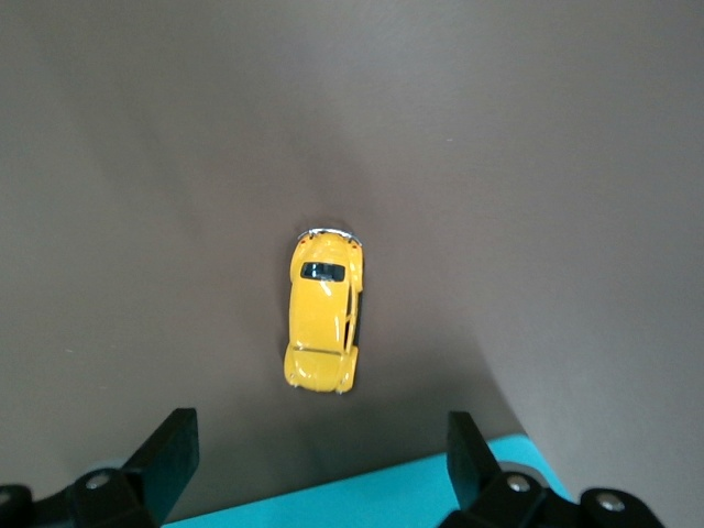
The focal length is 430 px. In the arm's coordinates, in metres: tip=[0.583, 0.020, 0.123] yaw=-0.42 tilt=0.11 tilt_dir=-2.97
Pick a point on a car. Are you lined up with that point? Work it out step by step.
Car: pixel (321, 312)
Where the gripper would land: (351, 332)
Error right in the image ≈ -0.016 m
Error up in the image ≈ 0.015 m
Image right, in the arm's axes = (cos(yaw), sin(yaw)) = (cos(-0.42), sin(-0.42)) = (0.913, -0.408)
Image up, in the arm's axes = (-sin(yaw), cos(yaw)) = (0.408, 0.913)
Move = error right × image right + error up × image up = -0.016 × (0.913, -0.408) + 0.015 × (0.408, 0.913) = (-0.008, 0.020) m
New position = tip + move = (0.583, 0.020) + (-0.008, 0.020) = (0.575, 0.040) m
Distance to move = √((-0.008)² + 0.020²) = 0.022 m
Lined up (within 0.02 m)? 0.022 ≥ 0.02, so no
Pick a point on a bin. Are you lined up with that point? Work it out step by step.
Bin: pixel (375, 496)
Where the gripper would land: (351, 332)
Error right in the image ≈ 0.015 m
Error up in the image ≈ -0.118 m
Image right, in the arm's axes = (cos(yaw), sin(yaw)) = (cos(-0.42), sin(-0.42)) = (0.913, -0.408)
Image up, in the arm's axes = (-sin(yaw), cos(yaw)) = (0.408, 0.913)
Move = error right × image right + error up × image up = 0.015 × (0.913, -0.408) + (-0.118) × (0.408, 0.913) = (-0.034, -0.114) m
New position = tip + move = (0.583, 0.020) + (-0.034, -0.114) = (0.549, -0.094) m
Distance to move = √((-0.034)² + (-0.114)²) = 0.119 m
Lined up (within 0.02 m)? 0.119 ≥ 0.02, so no
